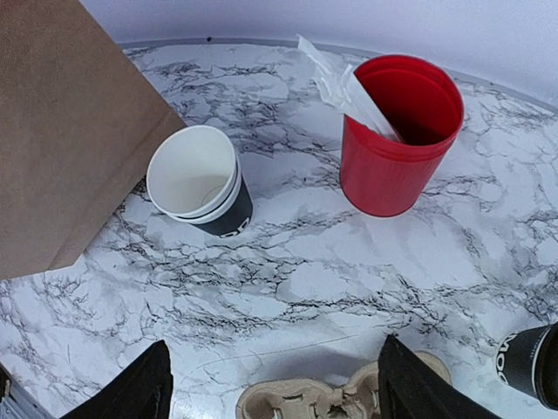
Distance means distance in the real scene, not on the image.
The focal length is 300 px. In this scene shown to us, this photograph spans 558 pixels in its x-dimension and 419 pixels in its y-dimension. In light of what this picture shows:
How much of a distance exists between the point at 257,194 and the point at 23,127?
273 mm

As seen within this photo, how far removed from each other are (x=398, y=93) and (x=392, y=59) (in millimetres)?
40

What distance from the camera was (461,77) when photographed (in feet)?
1.306

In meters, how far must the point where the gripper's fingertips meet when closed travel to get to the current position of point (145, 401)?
0.045

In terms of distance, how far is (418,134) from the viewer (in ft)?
0.972

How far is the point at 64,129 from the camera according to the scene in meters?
0.208

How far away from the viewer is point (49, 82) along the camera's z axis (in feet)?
0.539

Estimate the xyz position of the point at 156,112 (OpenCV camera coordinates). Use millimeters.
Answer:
(-124, -102, 297)

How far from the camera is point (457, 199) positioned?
33.1cm

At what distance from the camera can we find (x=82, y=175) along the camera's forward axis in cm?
26.5

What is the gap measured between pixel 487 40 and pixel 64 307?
77.1 cm

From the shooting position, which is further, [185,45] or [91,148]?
[185,45]

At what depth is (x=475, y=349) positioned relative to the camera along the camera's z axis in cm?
26.4

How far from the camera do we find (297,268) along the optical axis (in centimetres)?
33.6

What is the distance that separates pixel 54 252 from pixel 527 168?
2.130 ft

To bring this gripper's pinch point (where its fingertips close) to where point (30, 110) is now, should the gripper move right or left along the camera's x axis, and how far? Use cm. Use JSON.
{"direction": "left", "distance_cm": 18.0}

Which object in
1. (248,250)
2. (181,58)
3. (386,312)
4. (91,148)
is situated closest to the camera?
(91,148)

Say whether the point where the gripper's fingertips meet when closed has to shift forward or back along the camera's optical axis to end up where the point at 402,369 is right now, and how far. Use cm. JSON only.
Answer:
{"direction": "back", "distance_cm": 2.0}

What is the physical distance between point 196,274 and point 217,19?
0.456 m

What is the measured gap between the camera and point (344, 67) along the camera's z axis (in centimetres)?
43.3

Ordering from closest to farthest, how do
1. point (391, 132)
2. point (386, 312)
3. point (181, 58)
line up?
point (391, 132)
point (386, 312)
point (181, 58)

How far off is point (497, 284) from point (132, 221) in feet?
1.600

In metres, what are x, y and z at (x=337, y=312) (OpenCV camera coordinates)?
(0.072, 0.115, 0.311)

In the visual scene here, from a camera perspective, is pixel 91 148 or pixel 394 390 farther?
pixel 91 148

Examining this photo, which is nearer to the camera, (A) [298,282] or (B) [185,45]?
(A) [298,282]

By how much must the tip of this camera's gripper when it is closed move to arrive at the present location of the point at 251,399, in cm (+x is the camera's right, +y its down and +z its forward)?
(-2.1, 13.8, 16.2)

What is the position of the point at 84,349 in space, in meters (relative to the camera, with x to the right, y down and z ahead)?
(-0.265, 0.201, 0.335)
